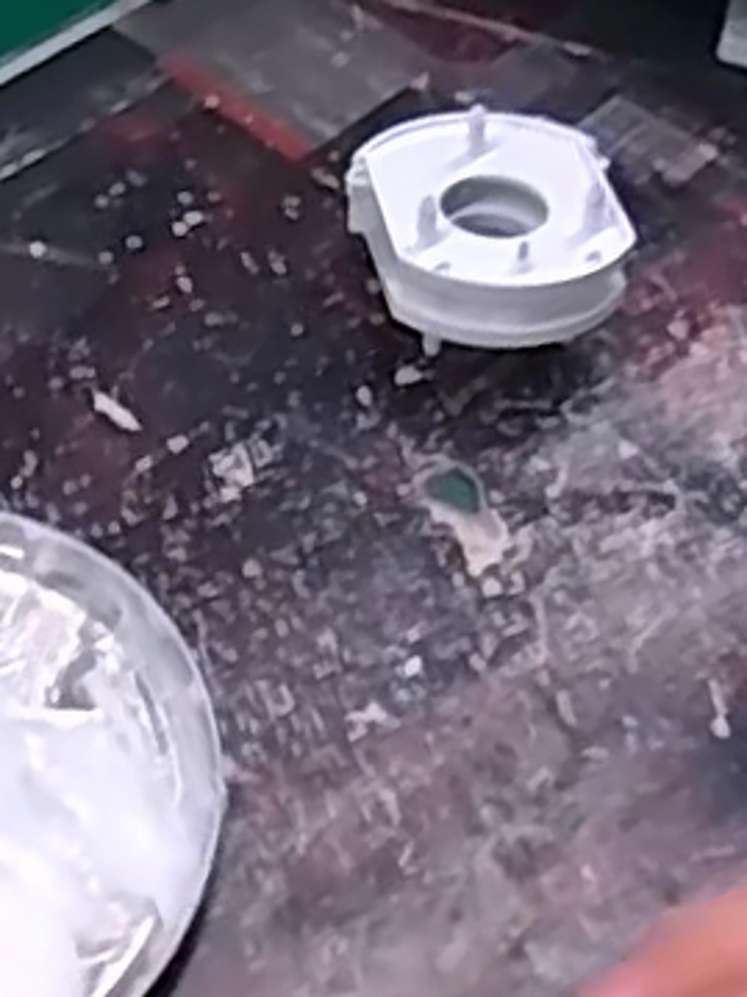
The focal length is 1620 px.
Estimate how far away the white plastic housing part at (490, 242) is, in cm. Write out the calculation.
Edges: (347, 227), (634, 227)
Real size ≈ 7.1 cm
Size in pixels = 634 - 347 = 287 px
Depth = focal length · real size / size in pixels = 1620 · 7.1 / 287 = 40.1 cm
